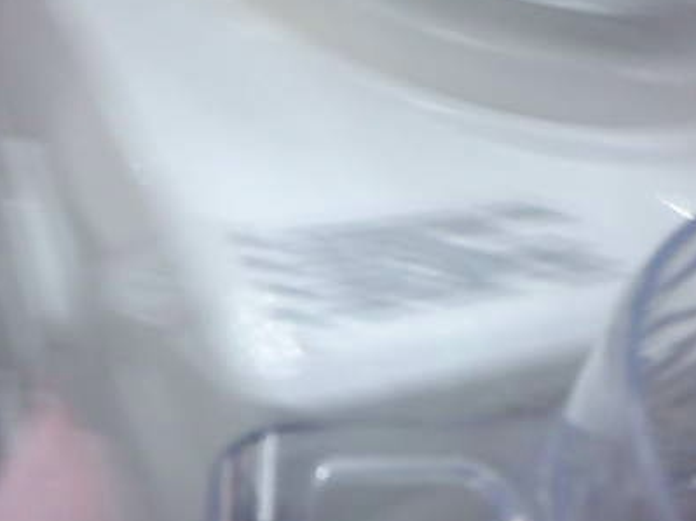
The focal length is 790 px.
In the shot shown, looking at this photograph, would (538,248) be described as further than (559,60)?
No

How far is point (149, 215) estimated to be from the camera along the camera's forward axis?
159 mm

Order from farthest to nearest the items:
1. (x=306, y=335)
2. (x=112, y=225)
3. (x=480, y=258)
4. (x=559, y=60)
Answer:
1. (x=559, y=60)
2. (x=112, y=225)
3. (x=480, y=258)
4. (x=306, y=335)

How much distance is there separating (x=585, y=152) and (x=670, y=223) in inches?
1.11

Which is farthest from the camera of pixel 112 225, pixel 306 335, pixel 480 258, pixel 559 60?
pixel 559 60

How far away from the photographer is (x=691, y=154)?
0.22m

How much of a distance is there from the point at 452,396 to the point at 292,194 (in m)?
0.05

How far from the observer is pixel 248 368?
0.12m

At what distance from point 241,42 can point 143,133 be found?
53 mm

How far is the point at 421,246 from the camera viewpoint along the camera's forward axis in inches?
6.16

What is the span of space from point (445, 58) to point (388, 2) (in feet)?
0.07

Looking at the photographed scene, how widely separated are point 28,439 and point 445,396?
20.5cm

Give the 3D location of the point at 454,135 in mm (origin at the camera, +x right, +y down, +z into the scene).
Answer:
(26, -31, 194)

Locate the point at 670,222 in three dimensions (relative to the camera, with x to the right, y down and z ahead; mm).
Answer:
(75, -9, 189)

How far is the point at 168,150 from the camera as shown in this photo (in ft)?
0.52

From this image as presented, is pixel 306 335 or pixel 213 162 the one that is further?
pixel 213 162

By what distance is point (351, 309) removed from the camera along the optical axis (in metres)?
0.14

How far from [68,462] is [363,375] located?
0.18 m

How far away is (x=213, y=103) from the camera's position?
7.01 inches

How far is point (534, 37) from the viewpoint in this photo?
0.21 metres

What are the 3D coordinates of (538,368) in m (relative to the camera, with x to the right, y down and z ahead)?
(0.036, 0.020, 0.153)

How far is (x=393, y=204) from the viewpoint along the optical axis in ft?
0.54
